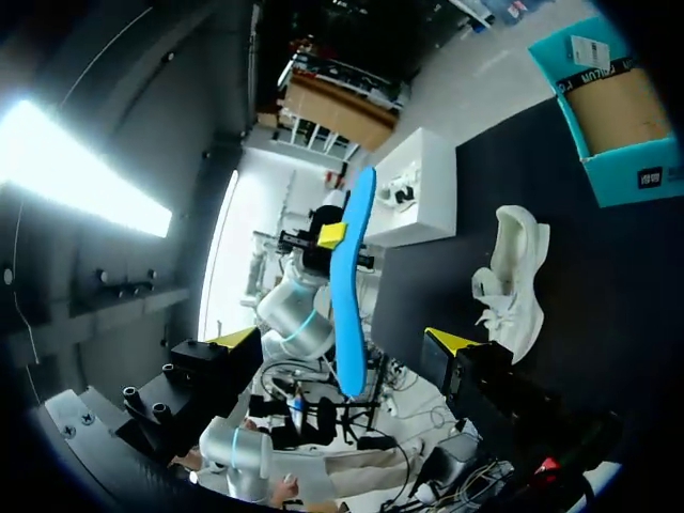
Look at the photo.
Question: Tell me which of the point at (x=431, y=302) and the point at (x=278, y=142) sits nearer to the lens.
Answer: The point at (x=431, y=302)

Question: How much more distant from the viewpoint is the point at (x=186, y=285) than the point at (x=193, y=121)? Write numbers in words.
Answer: Four feet

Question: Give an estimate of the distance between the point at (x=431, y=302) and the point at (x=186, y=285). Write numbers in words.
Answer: Sixteen feet

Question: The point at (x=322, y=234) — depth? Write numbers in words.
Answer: One foot

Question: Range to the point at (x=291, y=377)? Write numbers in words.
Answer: Seven feet

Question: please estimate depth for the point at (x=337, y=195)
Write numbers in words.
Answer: Six feet

